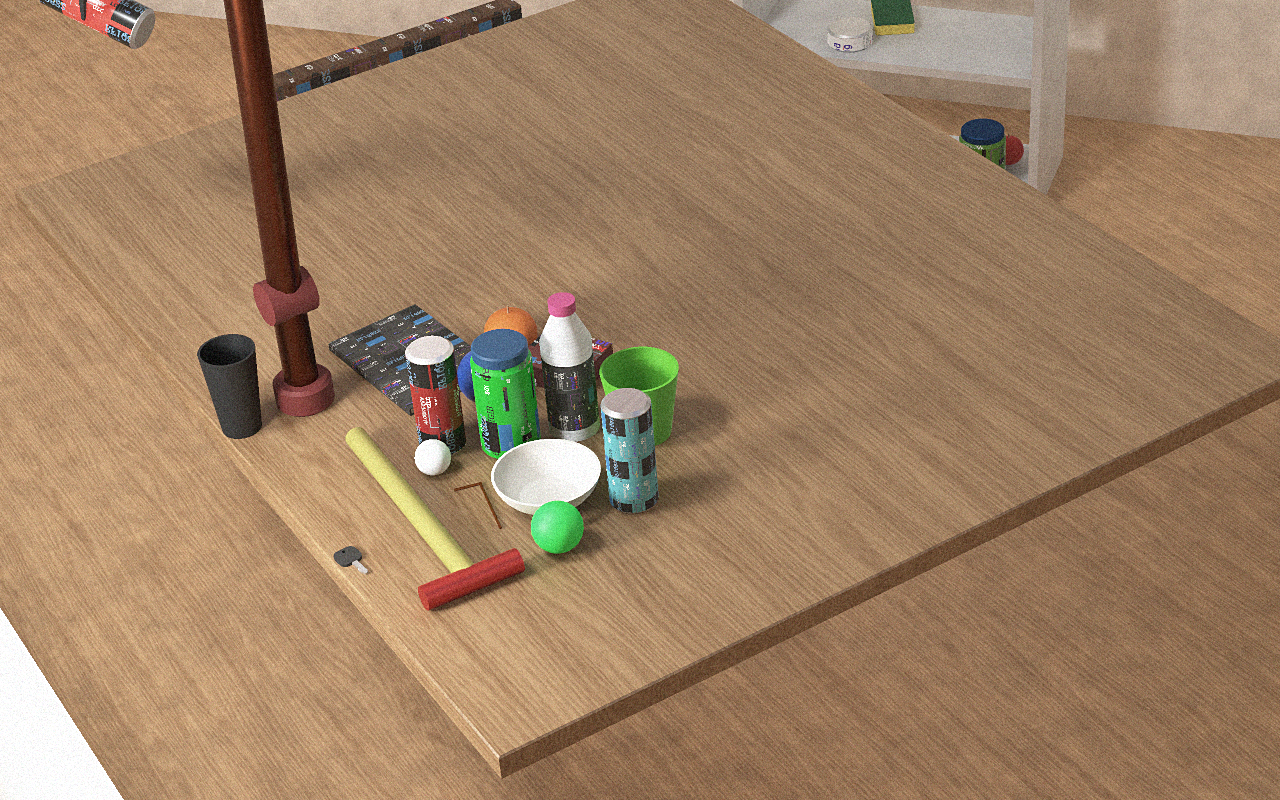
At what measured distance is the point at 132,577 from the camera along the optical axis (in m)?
3.738

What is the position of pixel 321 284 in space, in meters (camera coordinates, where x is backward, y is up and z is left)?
(-2.914, 0.144, 0.397)

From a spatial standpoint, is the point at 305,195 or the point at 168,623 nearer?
the point at 305,195

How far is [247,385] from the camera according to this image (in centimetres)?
261.9

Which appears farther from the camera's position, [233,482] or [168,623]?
[233,482]

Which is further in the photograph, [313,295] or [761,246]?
[761,246]

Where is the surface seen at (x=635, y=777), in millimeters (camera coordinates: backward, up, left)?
(-3300, -533, 6)

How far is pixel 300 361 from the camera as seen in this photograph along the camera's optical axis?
2655 mm

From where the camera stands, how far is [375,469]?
2.561 m

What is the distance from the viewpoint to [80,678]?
3.550 metres

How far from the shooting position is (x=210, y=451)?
4000mm

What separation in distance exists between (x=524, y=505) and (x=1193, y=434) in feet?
2.442

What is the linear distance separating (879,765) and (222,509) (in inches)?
48.26

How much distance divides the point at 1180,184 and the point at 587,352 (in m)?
2.253

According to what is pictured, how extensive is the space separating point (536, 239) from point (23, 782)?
3.184 feet

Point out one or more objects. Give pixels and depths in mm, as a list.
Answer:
- can [436,391]: 2548 mm
- hammer [433,532]: 2459 mm

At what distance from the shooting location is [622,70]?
332.0 cm

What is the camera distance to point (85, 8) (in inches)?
108.57
